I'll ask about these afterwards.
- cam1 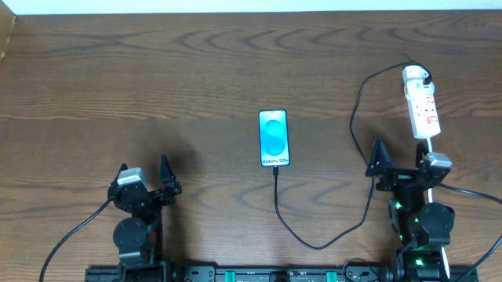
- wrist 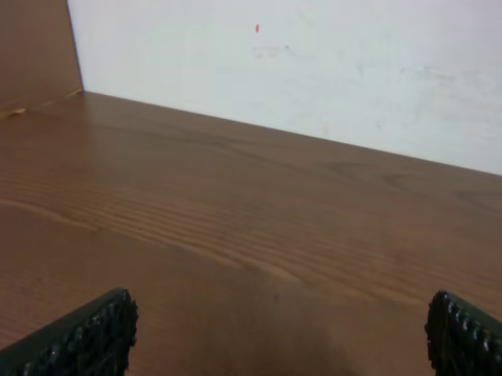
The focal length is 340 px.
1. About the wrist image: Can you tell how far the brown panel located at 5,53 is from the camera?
54.8 centimeters
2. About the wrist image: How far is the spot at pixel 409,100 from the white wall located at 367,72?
8.3 centimeters
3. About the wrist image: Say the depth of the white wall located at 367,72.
52.9 centimeters
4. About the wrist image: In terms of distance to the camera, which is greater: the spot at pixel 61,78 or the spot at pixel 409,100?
the spot at pixel 61,78
